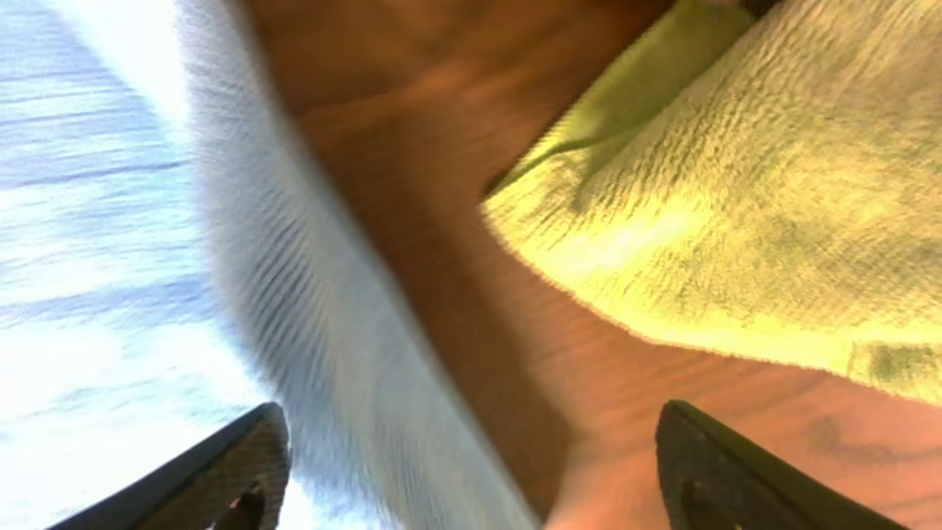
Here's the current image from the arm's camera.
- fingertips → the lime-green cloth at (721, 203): 118 mm
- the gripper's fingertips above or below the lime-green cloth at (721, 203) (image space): below
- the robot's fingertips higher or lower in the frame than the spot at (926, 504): higher
